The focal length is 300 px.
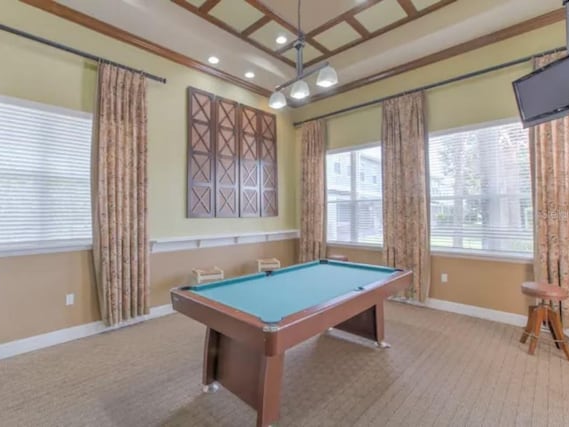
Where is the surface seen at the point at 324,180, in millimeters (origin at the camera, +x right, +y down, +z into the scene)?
(718, -600, 5454)

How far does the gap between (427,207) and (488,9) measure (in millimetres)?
2329

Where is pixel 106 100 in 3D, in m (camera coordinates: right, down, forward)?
(-2.03, -1.29, 3.32)

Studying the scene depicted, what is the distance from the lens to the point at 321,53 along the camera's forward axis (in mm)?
4446

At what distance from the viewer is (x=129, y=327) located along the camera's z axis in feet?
11.4

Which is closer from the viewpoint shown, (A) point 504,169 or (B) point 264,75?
(A) point 504,169

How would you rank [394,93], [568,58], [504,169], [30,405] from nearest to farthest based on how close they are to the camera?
[30,405] → [568,58] → [504,169] → [394,93]

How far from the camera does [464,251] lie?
4026mm

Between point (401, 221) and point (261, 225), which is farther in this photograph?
point (261, 225)

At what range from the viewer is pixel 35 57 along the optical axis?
9.71 feet

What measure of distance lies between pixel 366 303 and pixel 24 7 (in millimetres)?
4304

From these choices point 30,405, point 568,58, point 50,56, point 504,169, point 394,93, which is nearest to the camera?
point 30,405

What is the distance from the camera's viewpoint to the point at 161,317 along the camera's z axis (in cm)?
383

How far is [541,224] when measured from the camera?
341 centimetres

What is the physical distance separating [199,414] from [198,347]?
1026mm

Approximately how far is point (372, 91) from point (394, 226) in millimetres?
2206

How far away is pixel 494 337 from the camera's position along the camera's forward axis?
3.25m

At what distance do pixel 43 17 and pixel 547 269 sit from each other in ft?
19.8

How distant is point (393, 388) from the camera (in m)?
2.31

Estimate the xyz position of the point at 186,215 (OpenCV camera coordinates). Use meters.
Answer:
(-1.41, 0.03, 4.20)

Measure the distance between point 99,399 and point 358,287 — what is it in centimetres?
211

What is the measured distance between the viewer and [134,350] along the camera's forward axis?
2.89 meters
